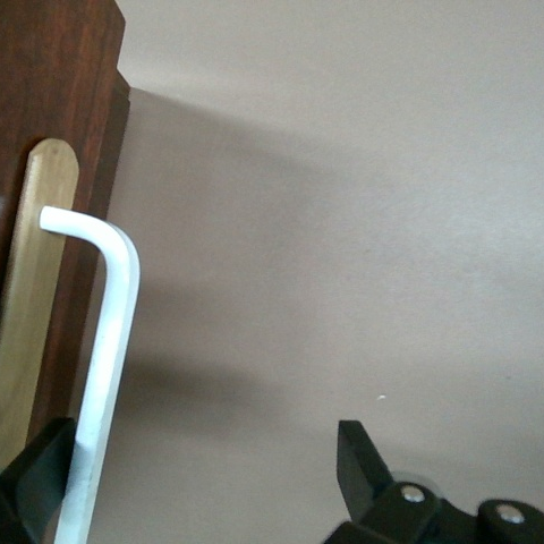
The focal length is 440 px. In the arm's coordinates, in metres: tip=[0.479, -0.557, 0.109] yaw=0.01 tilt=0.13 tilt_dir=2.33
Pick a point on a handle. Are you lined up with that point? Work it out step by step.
Handle: pixel (115, 329)
Where the gripper would land: (236, 375)
Gap right in the picture ≈ -0.023 m
Gap up in the picture ≈ 0.047 m
Picture right, in the arm's axes = (cos(yaw), sin(yaw)) = (cos(0.01), sin(0.01)) = (1.000, 0.010)
Picture up, in the arm's axes = (-sin(yaw), cos(yaw)) = (-0.010, 1.000)
Move = gap right × picture right + gap up × picture up = -0.023 × (1.000, 0.010) + 0.047 × (-0.010, 1.000) = (-0.023, 0.047) m
Goal = tip + move = (0.479, -0.557) + (-0.023, 0.047) = (0.456, -0.510) m
Distance to move = √((-0.023)² + 0.047²) = 0.052 m
Lined up (within 0.02 m)? 0.052 ≥ 0.02, so no
